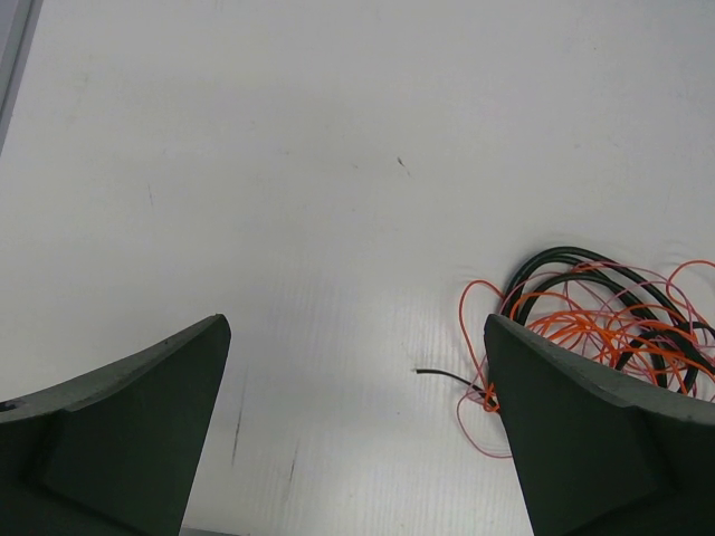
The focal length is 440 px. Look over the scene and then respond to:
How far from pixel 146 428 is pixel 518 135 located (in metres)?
0.316

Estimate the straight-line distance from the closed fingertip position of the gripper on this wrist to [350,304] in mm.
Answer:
158

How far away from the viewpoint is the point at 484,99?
12.96 inches

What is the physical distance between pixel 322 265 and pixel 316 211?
3.9 centimetres

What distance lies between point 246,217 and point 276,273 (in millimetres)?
46

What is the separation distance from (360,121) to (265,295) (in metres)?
0.146

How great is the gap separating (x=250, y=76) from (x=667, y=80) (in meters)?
0.319

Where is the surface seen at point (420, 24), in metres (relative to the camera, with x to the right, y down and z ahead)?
(0.047, -0.195, 0.337)

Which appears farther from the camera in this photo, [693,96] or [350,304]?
[693,96]

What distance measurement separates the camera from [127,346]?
302mm

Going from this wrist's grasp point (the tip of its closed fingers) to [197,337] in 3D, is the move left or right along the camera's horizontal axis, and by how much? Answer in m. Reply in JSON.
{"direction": "left", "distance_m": 0.044}

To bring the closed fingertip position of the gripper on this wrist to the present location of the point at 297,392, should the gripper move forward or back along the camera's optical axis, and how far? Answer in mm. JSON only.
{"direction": "forward", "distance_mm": 150}

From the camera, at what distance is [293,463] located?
29.3cm

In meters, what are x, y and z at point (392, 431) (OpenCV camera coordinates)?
(0.022, 0.106, 0.297)

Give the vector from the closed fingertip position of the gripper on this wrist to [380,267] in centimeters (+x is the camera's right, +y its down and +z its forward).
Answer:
(1.6, -2.2, 16.2)

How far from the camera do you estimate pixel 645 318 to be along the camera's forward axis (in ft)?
0.997

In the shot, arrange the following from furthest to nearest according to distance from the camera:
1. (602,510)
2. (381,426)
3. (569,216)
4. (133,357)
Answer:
(569,216) > (381,426) > (133,357) > (602,510)

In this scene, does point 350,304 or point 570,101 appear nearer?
point 350,304

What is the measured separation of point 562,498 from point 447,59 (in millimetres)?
321

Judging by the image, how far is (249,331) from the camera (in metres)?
0.304

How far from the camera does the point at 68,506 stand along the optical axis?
0.070 meters

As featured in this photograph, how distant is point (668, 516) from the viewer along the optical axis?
6.5 cm

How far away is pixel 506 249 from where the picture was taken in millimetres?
314

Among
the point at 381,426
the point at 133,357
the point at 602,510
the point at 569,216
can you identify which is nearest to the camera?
the point at 602,510

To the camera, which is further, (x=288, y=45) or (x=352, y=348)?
(x=288, y=45)

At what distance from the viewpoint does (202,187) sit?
1.042 feet

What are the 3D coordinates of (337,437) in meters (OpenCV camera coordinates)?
(-0.015, 0.110, 0.296)
